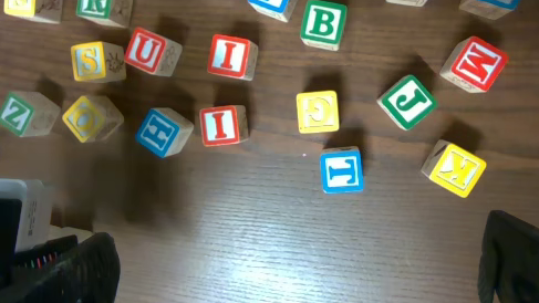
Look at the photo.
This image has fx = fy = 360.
If the photo were rotated 180 degrees, would the yellow-faced cube located at 318,105 be to the left or right of the green-edged cube located at 406,101?
A. left B. right
Answer:
B.
If the green-edged cube located at 406,101 and the yellow-faced cube located at 318,105 swapped places, which way would the yellow-faced cube located at 318,105 have to move across the image, left or right?
A. right B. left
Answer:
A.
